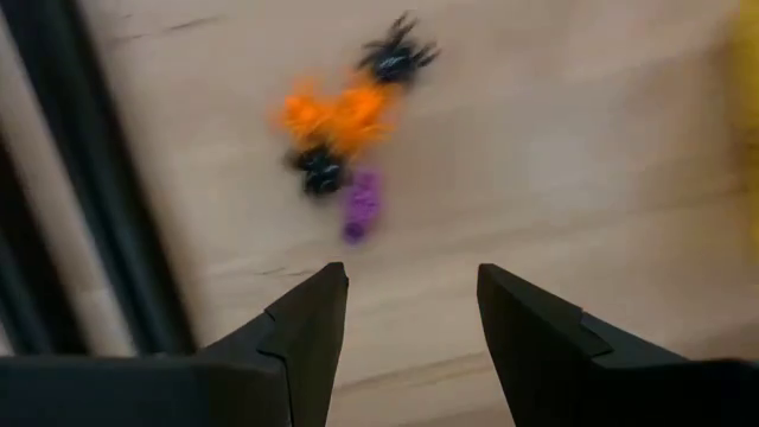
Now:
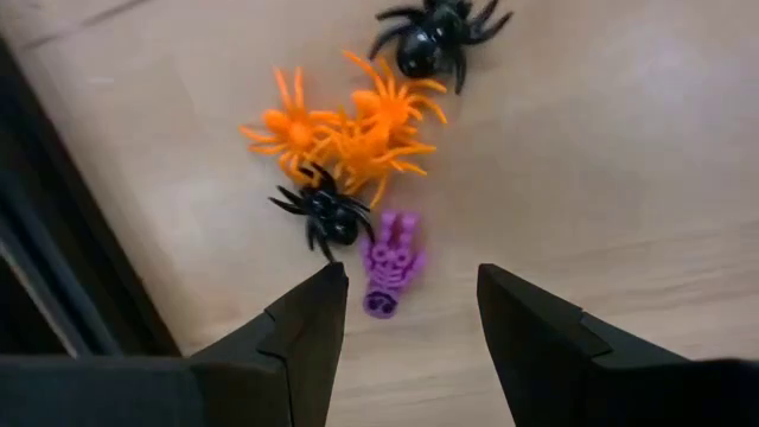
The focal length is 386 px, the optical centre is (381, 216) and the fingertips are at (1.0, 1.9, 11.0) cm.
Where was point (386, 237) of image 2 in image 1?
[361, 183]
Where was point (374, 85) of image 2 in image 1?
[358, 86]
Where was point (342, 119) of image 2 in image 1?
[336, 105]
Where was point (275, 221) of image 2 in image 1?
[279, 175]
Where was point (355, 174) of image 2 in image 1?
[341, 142]
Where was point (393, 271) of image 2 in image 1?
[364, 207]
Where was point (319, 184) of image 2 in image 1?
[316, 148]
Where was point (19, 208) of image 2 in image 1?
[96, 167]
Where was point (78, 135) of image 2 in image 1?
[133, 107]
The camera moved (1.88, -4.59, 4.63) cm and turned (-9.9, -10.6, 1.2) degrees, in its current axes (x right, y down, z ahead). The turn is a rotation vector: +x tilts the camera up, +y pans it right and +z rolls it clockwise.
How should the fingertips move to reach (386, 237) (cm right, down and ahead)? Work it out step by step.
Match in image 1: (361, 183)
Lens distortion: small
With the camera's turn undone = (361, 183) rotated by (9.9, 10.6, -1.2) degrees = (432, 113)
Shift in y = 113 - 237 = -124 px
Pixels from centre = 113 - 216 = -103 px
Depth = (focal length * move down - pixels from centre * move ahead) / shift = (386 * (-4.59) - (-103) * 4.63) / (-124) = (-1771.74 - (-476.89)) / (-124) = -1294.85 / (-124) = 10.4 cm
Right of the camera = (x - centre x) * depth / focal length = (386 - 381) * 10.4 / 386 = 0.1 cm
Down from the camera = (y - centre y) * depth / focal length = (237 - 216) * 10.4 / 386 = 0.6 cm
From the fingertips = (right, down, depth) - fingertips = (0.1, 0.6, 10.4) - (1.0, 1.9, 11.0) = (-0.9, -1.3, -0.6) cm
Would the fingertips close on that exact spot? maybe
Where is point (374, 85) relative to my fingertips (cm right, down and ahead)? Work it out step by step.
Match in image 1: (358, 86)
Lens distortion: small
With the camera's turn undone = (358, 86) rotated by (9.9, 10.6, -1.2) degrees = (427, 5)
Shift in y = 5 - 85 = -80 px
Pixels from centre = 5 - 216 = -211 px
Depth = (focal length * move down - pixels from centre * move ahead) / shift = (386 * (-4.59) - (-211) * 4.63) / (-80) = (-1771.74 - (-976.93)) / (-80) = -794.81 / (-80) = 9.9 cm
Right of the camera = (x - centre x) * depth / focal length = (374 - 381) * 9.9 / 386 = -0.2 cm
Down from the camera = (y - centre y) * depth / focal length = (85 - 216) * 9.9 / 386 = -3.4 cm
From the fingertips = (right, down, depth) - fingertips = (-0.2, -3.4, 9.9) - (1.0, 1.9, 11.0) = (-1.2, -5.3, -1.1) cm
Would the fingertips close on that exact spot? no
